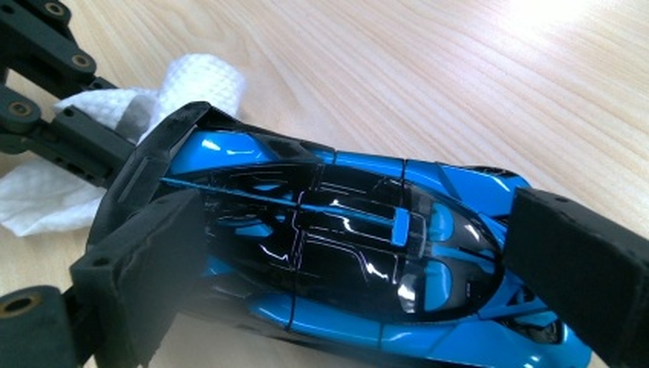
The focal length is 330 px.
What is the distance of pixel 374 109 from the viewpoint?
0.16m

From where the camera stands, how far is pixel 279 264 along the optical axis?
0.09 meters

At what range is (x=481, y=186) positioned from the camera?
0.11 metres

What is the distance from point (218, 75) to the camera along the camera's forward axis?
0.14 m

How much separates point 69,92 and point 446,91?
16.4cm

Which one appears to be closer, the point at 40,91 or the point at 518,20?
the point at 40,91

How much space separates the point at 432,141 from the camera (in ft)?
0.49

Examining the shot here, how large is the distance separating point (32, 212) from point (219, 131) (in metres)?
0.08

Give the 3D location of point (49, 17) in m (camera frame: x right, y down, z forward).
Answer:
(-0.098, -0.060, 0.119)

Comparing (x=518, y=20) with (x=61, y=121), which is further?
(x=518, y=20)

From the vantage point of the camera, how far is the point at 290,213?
0.306ft

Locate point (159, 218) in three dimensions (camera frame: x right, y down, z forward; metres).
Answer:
(-0.032, 0.007, 0.065)

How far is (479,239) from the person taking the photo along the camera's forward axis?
0.323 ft

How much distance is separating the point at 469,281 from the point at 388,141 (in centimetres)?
7.6

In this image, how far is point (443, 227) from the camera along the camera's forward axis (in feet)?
0.33

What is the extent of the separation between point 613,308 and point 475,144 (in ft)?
0.32

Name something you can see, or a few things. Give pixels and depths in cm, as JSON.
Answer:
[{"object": "wipe", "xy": [115, 115], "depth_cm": 11.2}]

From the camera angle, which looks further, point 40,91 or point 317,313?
point 40,91
